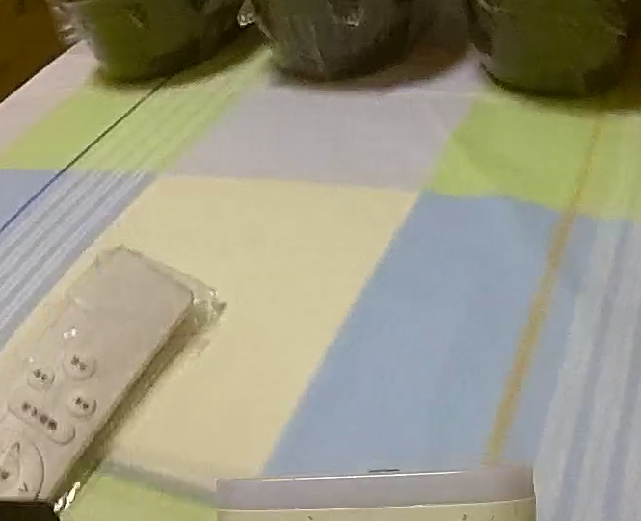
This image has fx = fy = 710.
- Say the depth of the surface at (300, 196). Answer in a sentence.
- The z-distance from the camera to the surface at (300, 196) is 34.4 cm.
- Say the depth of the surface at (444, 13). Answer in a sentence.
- The z-distance from the camera to the surface at (444, 13) is 50.4 cm.
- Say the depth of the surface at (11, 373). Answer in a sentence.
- The z-distance from the camera to the surface at (11, 373) is 28.4 cm.
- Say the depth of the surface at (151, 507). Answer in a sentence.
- The z-distance from the camera to the surface at (151, 507) is 22.1 cm.
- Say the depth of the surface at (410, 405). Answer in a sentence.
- The z-distance from the camera to the surface at (410, 405) is 23.7 cm.
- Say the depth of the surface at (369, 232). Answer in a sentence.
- The z-distance from the camera to the surface at (369, 232) is 31.4 cm.
